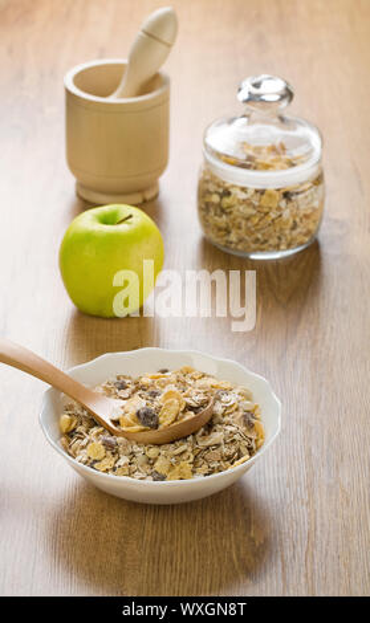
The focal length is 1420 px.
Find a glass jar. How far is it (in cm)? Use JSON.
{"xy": [261, 176], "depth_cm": 108.5}
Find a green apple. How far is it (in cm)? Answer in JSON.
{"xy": [110, 260], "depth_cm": 103.6}
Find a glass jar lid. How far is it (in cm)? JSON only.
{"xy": [264, 139], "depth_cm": 110.1}
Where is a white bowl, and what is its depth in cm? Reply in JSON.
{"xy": [151, 365], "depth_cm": 96.1}
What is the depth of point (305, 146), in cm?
110.3
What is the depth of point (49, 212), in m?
1.179
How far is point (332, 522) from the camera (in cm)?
88.2
